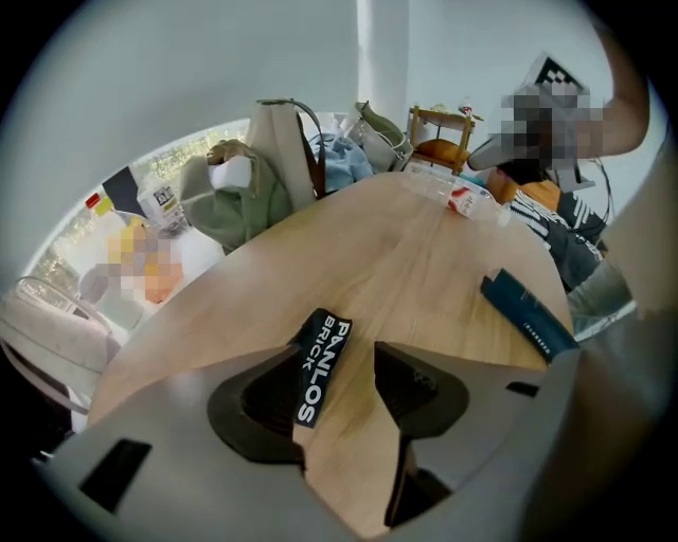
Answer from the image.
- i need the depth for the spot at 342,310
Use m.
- 0.143 metres
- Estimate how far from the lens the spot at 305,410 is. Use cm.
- 8.7 centimetres
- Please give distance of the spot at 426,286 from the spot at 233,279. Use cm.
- 21.4 centimetres
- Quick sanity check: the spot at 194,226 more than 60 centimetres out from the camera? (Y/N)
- N
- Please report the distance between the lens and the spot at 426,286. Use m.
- 0.158 metres
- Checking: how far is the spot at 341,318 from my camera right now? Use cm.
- 13.7 centimetres
